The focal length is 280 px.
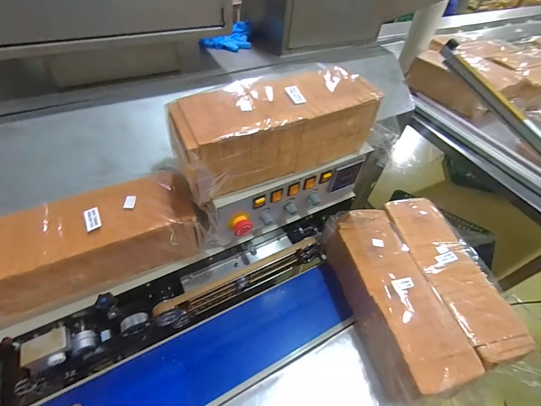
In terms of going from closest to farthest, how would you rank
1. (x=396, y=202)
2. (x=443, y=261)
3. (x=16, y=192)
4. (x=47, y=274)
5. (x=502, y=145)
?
(x=47, y=274)
(x=16, y=192)
(x=443, y=261)
(x=396, y=202)
(x=502, y=145)

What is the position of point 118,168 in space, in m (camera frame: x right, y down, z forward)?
(-0.294, -0.067, 0.539)

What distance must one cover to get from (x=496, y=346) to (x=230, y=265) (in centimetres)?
50.1

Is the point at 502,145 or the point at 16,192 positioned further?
the point at 502,145

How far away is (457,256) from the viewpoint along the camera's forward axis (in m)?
0.589

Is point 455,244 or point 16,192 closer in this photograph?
point 16,192

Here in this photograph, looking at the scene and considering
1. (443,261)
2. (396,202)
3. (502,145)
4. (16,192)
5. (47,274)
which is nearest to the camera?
(47,274)

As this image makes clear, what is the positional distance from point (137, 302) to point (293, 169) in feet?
1.251

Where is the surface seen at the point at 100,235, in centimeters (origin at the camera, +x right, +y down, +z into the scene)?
(-26.6, 5.1, 43.7)

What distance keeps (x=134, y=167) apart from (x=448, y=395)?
672mm

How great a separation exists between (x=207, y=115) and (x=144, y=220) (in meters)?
0.199

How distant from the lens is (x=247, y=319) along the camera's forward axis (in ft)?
2.024

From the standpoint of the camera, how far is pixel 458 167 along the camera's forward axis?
79.03 inches

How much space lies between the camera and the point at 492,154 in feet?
3.302

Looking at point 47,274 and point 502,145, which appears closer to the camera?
point 47,274

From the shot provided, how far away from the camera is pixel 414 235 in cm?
61.6

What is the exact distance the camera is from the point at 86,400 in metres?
0.458

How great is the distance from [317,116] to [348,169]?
195mm

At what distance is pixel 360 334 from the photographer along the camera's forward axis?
58.5cm

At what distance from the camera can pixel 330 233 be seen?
66.0cm

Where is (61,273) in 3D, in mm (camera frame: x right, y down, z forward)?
(-317, 107, 424)

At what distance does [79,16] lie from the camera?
75.5 cm

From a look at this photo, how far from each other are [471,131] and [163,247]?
117.2 centimetres
